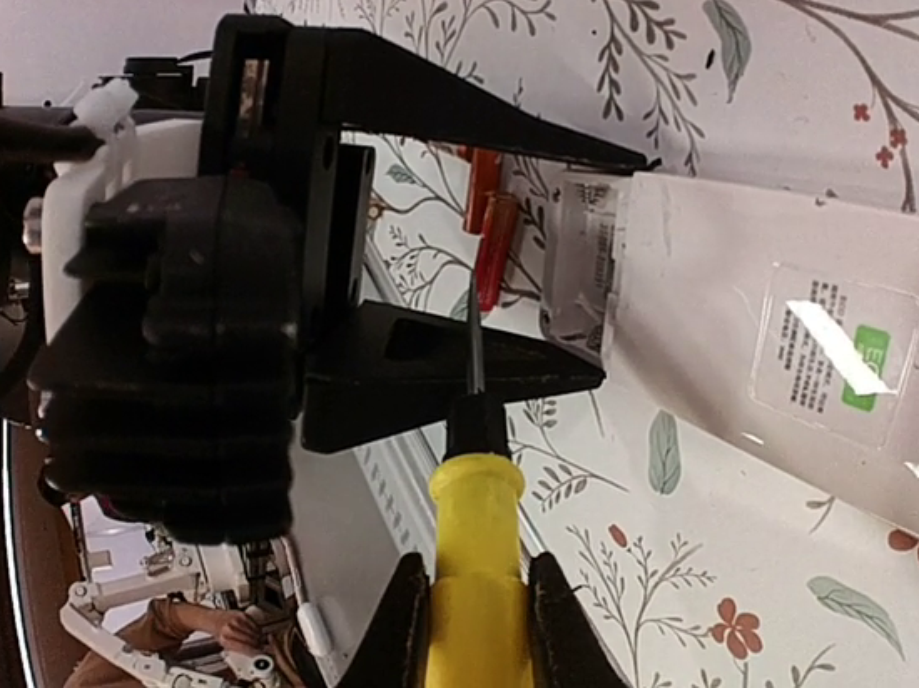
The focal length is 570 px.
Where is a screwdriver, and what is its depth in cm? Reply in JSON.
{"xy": [478, 620], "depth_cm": 7.2}
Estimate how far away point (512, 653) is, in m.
0.064
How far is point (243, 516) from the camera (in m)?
0.047
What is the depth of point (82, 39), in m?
0.495
